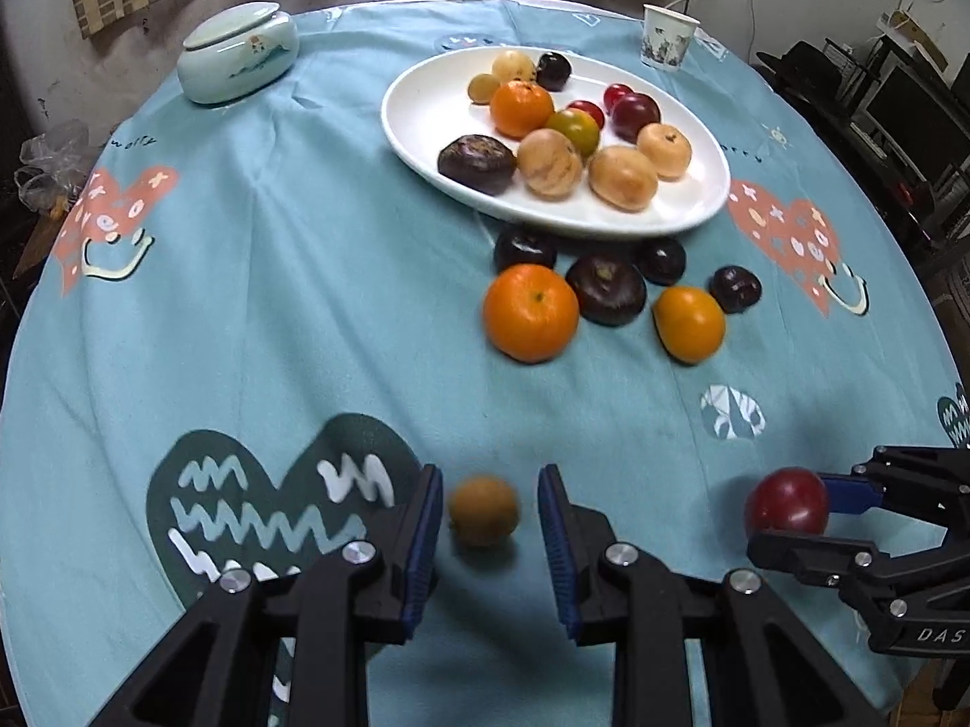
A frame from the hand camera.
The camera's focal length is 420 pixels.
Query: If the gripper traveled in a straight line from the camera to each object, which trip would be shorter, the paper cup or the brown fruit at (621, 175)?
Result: the brown fruit
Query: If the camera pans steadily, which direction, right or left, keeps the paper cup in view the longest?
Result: right
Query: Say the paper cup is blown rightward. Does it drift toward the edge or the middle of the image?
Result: the edge
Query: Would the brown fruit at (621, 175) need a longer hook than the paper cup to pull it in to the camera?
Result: no
